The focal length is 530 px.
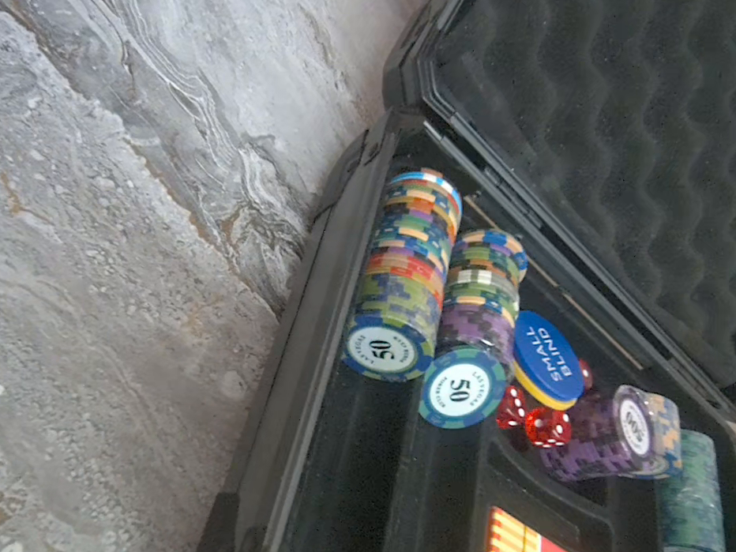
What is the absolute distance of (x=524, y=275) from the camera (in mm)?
276

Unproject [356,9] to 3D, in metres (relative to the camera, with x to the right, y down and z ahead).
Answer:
(-0.010, -0.143, 0.333)

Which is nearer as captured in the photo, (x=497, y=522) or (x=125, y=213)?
(x=125, y=213)

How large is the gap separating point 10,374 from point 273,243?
11.2 centimetres

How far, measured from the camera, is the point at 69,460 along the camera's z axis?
145 millimetres

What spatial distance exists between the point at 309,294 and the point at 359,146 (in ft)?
0.236

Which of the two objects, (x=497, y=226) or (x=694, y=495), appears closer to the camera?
(x=497, y=226)

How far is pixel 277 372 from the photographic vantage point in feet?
0.596

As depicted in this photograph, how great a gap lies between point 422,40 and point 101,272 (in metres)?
0.161

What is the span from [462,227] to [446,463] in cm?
10.3

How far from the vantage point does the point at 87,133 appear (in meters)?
0.189

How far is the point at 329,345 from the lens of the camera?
0.164 meters

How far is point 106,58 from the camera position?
20.6 cm

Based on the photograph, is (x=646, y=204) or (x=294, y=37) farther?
(x=646, y=204)

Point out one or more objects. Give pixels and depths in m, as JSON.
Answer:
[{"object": "larger dark grey case", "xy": [306, 437], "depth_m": 0.146}]

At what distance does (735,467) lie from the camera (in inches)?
13.46

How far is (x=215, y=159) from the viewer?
22.3 centimetres

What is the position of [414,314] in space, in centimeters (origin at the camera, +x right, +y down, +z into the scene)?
(1.6, 1.4, 19.8)
